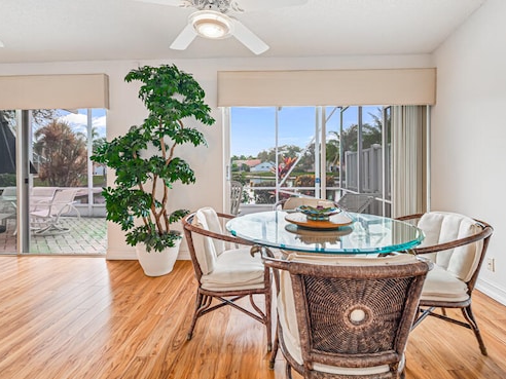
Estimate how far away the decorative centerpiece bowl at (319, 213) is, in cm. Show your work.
Edges: (298, 210), (340, 210)
True span ≈ 28.3 cm
Apparent span = 340 − 298 = 42 px
Focal length ≈ 310 px
Depth = focal length × true span / apparent span = 310 × 28.3 / 42 = 208.9 cm
